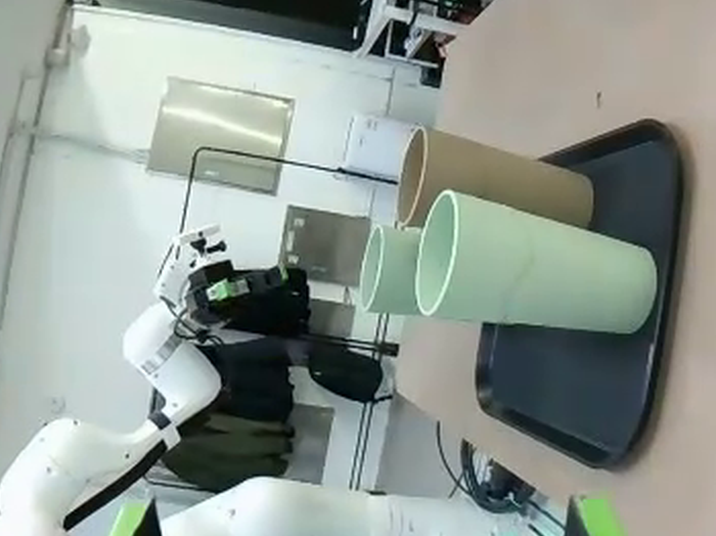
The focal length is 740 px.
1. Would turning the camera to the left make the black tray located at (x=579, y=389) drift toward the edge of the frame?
Yes
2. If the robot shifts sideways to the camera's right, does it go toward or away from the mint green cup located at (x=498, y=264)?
Toward
